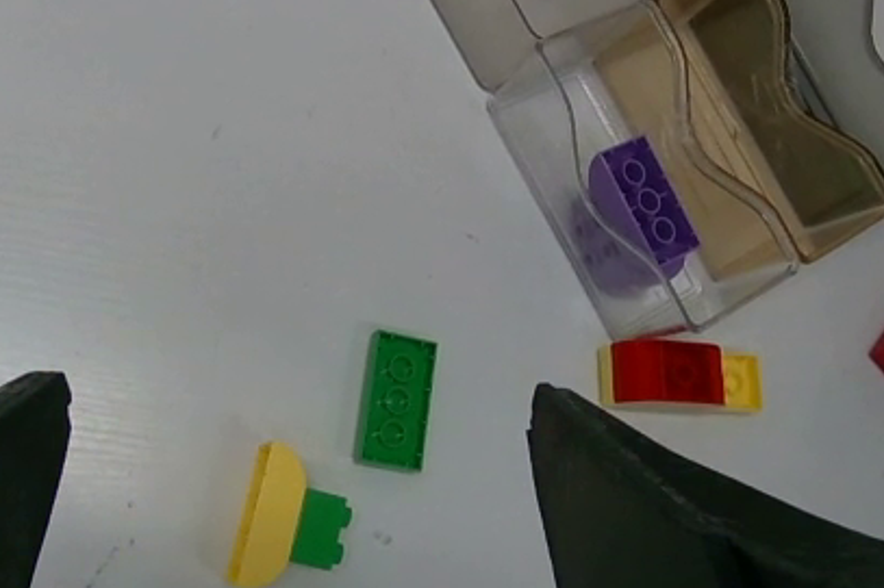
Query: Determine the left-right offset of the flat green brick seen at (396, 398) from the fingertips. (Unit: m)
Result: 0.038 meters right.
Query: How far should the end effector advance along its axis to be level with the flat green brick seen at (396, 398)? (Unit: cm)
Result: 14.5 centimeters.
